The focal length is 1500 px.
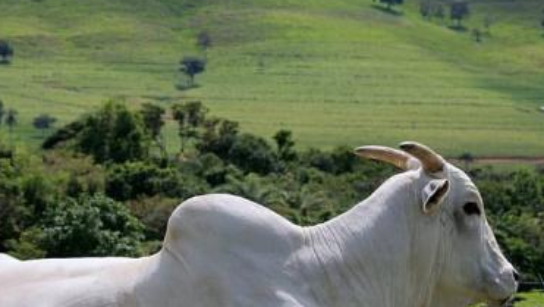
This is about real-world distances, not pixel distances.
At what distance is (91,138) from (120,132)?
191cm

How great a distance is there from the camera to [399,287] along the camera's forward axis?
8799 millimetres

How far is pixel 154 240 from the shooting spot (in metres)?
43.1

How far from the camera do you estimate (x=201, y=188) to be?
5292 cm

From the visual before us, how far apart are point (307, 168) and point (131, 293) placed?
5527 cm

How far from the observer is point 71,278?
8.61 meters

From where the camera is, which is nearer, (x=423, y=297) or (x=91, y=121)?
(x=423, y=297)

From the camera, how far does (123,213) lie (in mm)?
40718

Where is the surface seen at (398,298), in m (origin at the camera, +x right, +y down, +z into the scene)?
(0.74, 0.85, 8.79)

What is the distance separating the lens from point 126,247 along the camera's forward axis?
3838 centimetres

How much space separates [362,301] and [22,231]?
35890mm

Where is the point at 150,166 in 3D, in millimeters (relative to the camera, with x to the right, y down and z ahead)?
(-4327, 470, 53088)

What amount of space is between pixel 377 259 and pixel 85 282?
1698 millimetres

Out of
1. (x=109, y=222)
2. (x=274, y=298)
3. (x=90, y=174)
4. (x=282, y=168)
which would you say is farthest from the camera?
(x=282, y=168)

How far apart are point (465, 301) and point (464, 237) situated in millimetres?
415

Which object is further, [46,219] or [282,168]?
[282,168]

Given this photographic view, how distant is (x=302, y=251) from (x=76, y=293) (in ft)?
4.21

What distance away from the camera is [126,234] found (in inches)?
1588

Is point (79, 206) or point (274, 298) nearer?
point (274, 298)

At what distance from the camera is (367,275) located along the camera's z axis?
8668mm

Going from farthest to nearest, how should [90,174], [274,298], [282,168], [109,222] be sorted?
[282,168] > [90,174] > [109,222] > [274,298]

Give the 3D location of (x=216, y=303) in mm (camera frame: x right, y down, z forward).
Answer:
(-295, 793, 7926)

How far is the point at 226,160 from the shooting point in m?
64.1
